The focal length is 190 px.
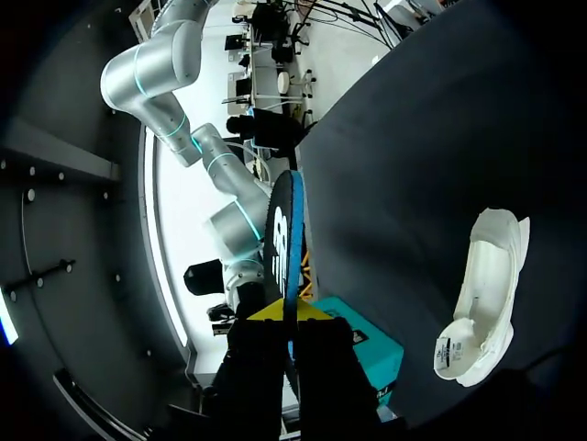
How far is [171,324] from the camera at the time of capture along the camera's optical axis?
2521 millimetres

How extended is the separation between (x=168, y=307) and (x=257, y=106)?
365.9 centimetres

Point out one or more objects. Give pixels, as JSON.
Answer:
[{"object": "insole", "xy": [486, 294]}]

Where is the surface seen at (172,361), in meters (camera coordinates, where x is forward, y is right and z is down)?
(2.494, -2.280, 2.603)

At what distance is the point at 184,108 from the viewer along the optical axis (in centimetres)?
265.8

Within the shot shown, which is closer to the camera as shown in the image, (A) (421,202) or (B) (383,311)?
(A) (421,202)

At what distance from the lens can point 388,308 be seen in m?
0.422

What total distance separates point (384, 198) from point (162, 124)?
549 mm

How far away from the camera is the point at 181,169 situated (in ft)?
9.097

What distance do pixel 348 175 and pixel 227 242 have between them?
1.259ft

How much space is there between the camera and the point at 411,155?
30.3cm

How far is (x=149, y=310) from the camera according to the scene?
2.399 m

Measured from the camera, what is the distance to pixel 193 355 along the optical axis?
290.0 cm

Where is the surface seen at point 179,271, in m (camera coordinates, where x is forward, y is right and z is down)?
(2.892, -1.952, 0.798)

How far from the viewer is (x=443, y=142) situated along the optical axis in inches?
8.84

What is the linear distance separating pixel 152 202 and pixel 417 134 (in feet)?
10.847

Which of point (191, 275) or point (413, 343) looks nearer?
point (413, 343)

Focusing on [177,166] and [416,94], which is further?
[177,166]
